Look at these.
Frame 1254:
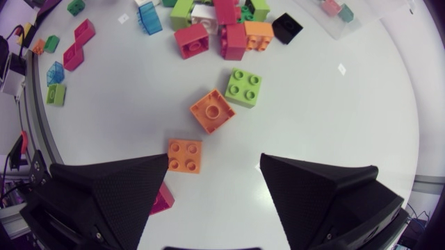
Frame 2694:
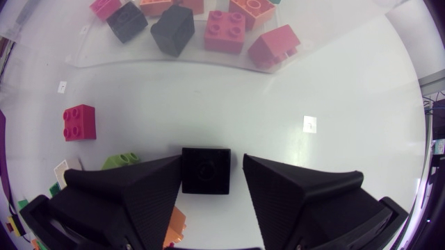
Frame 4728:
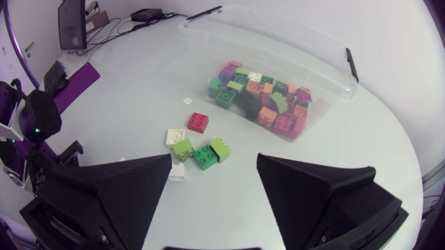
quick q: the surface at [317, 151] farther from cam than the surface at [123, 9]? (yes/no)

no

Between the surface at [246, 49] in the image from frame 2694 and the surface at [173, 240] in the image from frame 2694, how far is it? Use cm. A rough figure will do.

14 cm

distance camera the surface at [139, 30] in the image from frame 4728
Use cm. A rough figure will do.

69 cm

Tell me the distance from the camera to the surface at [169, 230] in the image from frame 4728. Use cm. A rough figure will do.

20 cm

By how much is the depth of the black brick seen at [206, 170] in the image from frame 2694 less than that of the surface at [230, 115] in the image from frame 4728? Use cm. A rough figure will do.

22 cm

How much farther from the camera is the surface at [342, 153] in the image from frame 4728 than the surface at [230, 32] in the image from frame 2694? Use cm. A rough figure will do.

19 cm

